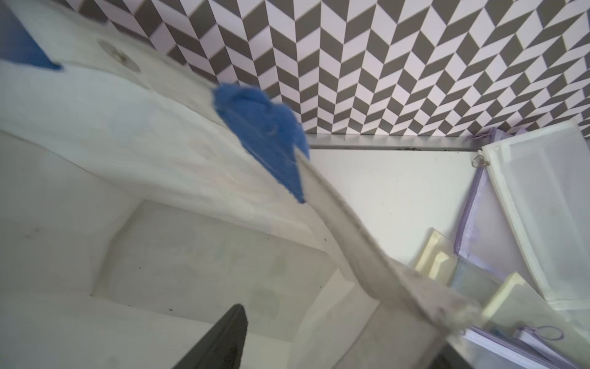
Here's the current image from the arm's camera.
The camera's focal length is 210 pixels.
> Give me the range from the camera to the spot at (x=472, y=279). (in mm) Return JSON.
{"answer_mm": 253}
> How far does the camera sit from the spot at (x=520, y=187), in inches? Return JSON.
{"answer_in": 11.3}
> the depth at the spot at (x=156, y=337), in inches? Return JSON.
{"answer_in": 9.8}
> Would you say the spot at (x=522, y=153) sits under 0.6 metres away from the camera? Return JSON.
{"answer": true}
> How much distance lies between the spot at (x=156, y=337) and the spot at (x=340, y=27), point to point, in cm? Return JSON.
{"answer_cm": 38.7}
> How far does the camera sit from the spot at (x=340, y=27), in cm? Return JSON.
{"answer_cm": 20.4}
